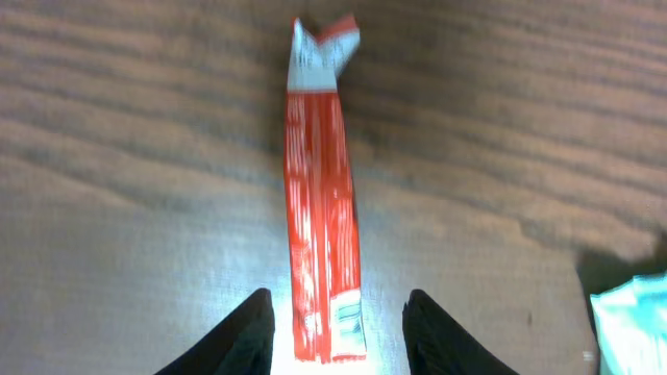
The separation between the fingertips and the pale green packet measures 14.6 centimetres.
